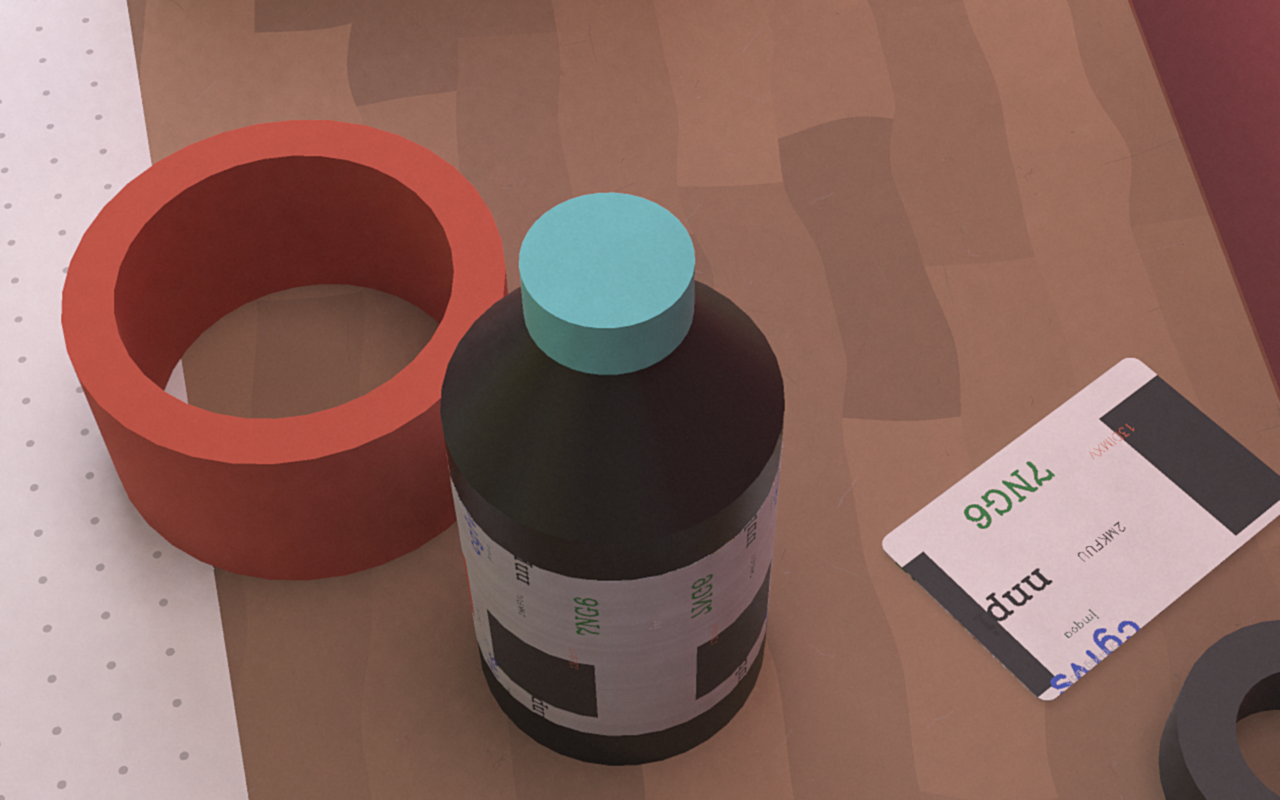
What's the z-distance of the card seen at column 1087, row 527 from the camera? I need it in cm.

45.4

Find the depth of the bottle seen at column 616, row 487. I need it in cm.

34.3

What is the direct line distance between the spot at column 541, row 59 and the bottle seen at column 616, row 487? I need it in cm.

23.2

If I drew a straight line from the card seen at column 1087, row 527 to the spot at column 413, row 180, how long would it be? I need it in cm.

17.6

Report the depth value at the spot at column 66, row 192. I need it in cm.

51.9

